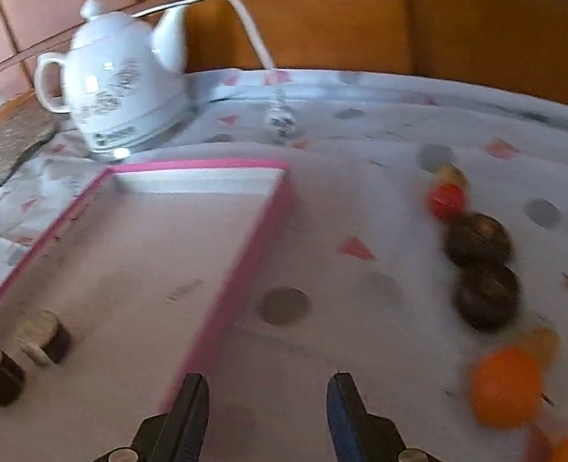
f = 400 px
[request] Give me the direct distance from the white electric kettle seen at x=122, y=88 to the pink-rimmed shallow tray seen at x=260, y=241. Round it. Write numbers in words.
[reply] Twenty-seven centimetres.
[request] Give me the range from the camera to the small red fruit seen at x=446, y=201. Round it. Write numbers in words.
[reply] Twenty-six centimetres.
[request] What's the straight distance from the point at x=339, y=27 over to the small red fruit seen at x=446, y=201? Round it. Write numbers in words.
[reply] Twenty-eight centimetres.
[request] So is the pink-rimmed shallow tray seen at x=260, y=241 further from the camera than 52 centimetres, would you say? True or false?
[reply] False.
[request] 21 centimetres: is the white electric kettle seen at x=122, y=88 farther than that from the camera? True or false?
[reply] True.
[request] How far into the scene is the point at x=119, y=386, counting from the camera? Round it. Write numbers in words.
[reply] Twenty centimetres.
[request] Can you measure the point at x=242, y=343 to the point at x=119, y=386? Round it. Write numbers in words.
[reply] Eight centimetres.
